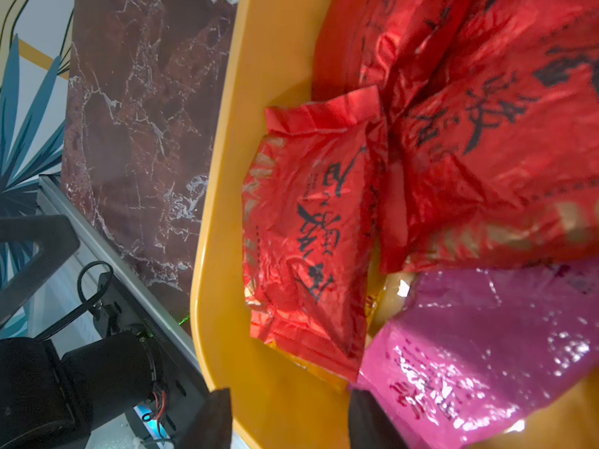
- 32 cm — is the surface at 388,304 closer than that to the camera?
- Yes.
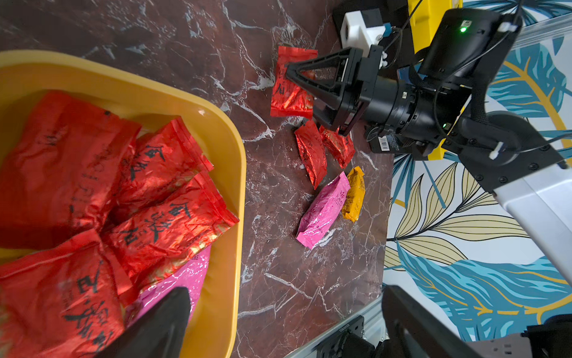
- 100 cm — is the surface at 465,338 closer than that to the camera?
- Yes.
